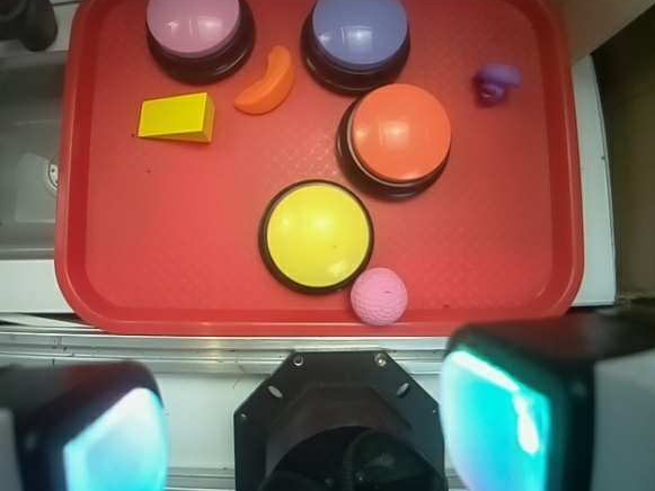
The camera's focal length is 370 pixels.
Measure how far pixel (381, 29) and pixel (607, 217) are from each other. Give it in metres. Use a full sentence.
The real-world distance between pixel (381, 29) and pixel (607, 217) is approximately 0.251 m.
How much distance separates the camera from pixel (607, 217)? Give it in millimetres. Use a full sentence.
The depth of pixel (607, 217) is 322 mm.
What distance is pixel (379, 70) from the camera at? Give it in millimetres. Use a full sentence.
The range from the camera to pixel (379, 70) is 282 mm.
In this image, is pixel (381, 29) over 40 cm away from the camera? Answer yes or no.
no
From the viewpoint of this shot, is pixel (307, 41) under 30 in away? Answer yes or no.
yes
